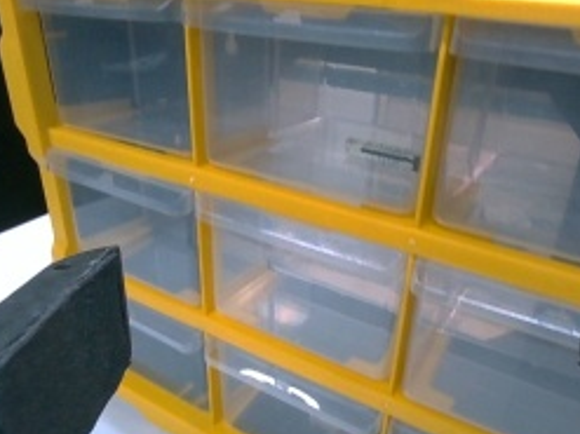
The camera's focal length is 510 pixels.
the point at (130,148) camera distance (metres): 0.297
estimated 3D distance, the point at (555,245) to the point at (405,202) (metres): 0.061
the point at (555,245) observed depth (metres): 0.189
